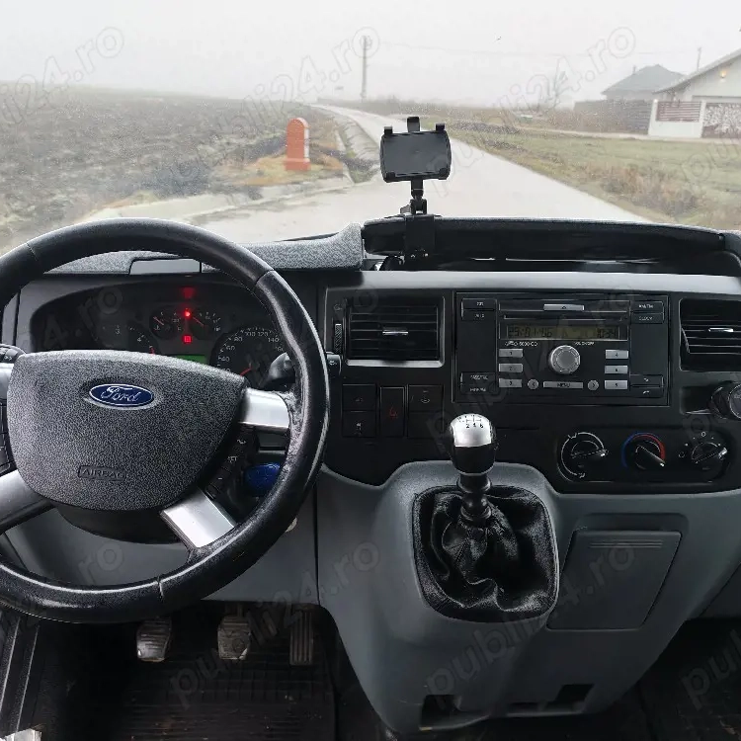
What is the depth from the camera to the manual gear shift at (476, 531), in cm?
73.5
